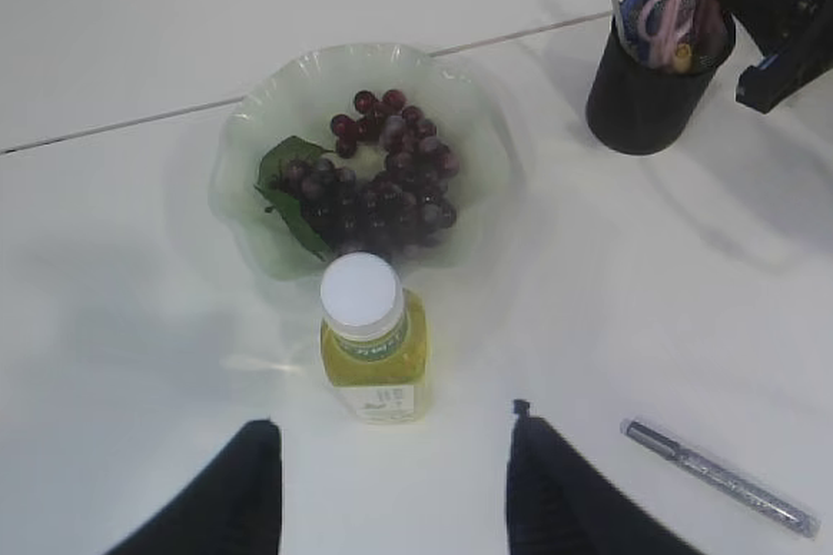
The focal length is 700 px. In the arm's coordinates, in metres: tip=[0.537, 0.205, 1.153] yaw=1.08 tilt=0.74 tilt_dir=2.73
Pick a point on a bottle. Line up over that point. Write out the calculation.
Bottle: pixel (374, 325)
Where the gripper would land: (425, 539)
Offset right in the image ~ -0.019 m
Offset up in the image ~ 0.089 m
Image right, in the arm's axes = (cos(yaw), sin(yaw)) = (cos(1.08), sin(1.08)) = (0.471, 0.882)
Image up, in the arm's axes = (-sin(yaw), cos(yaw)) = (-0.882, 0.471)
Move = offset right * image right + offset up * image up = -0.019 * (0.471, 0.882) + 0.089 * (-0.882, 0.471) = (-0.087, 0.025) m
Target = tip + move = (0.537, 0.205) + (-0.087, 0.025) = (0.450, 0.230) m
Distance to move = sqrt((-0.087)**2 + 0.025**2) = 0.091 m
Lined up before moving (within 0.02 m)? 0.091 >= 0.02, so no
